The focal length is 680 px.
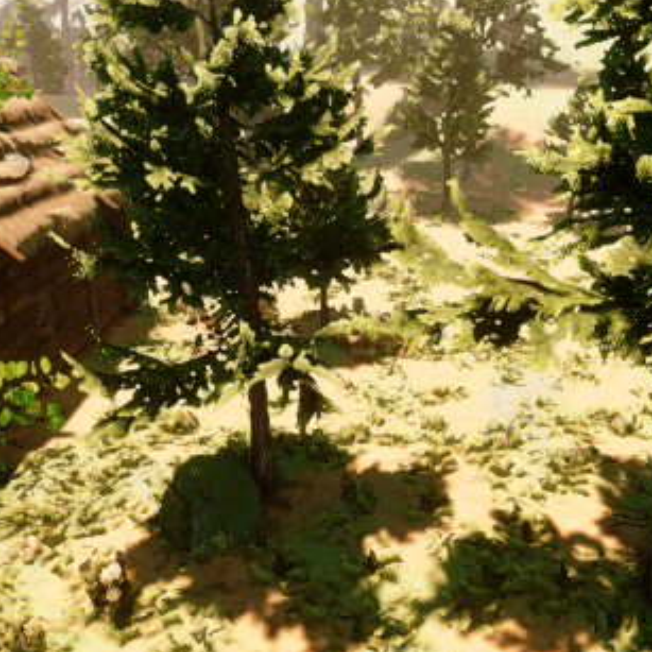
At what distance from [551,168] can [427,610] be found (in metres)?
6.23

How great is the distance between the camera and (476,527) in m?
9.76

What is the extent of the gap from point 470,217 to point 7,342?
9659 millimetres

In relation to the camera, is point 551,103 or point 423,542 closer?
point 423,542

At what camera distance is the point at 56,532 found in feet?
35.1

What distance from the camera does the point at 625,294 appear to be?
8.82m

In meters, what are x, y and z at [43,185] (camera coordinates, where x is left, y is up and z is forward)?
(5.81, 2.97, 14.41)

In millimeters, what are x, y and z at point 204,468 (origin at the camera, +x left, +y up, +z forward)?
(1807, -2137, 10787)

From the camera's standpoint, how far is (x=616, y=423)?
1301cm

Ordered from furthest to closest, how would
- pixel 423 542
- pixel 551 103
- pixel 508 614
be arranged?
pixel 551 103 > pixel 423 542 > pixel 508 614

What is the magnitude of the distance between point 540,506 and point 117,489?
6.70 m

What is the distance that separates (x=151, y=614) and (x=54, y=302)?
831 cm

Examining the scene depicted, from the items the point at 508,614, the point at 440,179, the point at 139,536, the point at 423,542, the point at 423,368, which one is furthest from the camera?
the point at 440,179

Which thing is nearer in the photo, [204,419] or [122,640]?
[122,640]

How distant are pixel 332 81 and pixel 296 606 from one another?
6756 millimetres

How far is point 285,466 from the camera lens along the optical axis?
11743mm

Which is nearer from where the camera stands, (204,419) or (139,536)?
(139,536)

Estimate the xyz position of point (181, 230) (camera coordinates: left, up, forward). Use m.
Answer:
(1.95, 1.35, 9.45)

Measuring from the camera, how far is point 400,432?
13.4 metres

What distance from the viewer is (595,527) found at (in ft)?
31.7

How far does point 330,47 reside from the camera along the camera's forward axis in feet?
28.0

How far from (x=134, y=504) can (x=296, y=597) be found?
10.8 ft

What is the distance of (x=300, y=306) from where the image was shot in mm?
20209
